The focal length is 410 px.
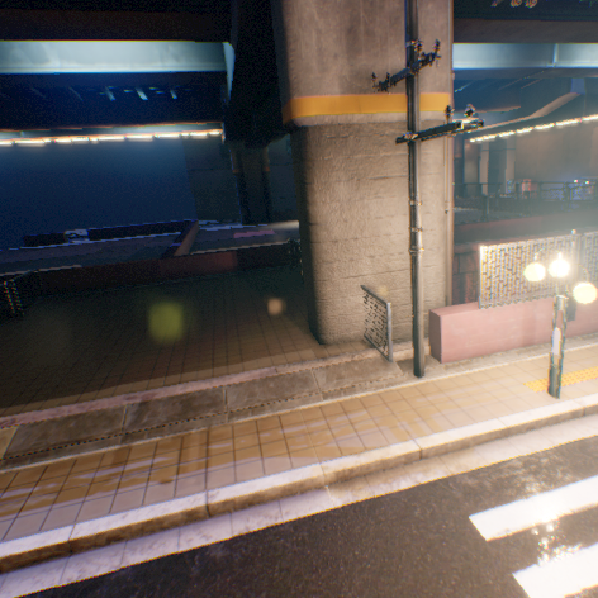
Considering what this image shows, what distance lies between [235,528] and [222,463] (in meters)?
1.03

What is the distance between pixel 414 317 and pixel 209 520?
437cm

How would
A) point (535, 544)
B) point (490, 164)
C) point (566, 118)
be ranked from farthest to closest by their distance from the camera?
1. point (490, 164)
2. point (566, 118)
3. point (535, 544)

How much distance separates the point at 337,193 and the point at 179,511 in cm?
591

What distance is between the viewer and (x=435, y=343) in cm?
776

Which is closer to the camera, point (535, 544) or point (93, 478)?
point (535, 544)

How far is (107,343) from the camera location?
1047cm

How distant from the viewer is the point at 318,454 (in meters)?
5.62

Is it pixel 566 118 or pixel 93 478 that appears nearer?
pixel 93 478

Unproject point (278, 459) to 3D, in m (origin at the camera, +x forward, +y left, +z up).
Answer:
(5.64, 0.26, -2.21)

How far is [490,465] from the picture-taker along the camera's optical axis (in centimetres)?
522

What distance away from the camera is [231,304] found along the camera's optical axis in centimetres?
1274

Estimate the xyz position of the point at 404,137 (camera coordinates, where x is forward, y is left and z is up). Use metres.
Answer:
(5.68, -1.53, 2.31)

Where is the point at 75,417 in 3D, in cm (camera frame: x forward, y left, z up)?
(704, 362, -194)

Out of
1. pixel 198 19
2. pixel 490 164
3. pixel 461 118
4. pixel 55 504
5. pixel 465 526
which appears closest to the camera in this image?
pixel 465 526

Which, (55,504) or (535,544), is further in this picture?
(55,504)

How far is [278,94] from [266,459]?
12356 mm

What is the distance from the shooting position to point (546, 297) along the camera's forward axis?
24.6 feet

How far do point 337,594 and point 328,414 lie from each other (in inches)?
110

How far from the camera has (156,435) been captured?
6.60 m

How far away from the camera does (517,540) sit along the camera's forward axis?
13.5ft

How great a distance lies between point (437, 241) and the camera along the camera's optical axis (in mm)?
8643

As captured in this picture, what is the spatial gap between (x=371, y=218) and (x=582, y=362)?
4861 mm
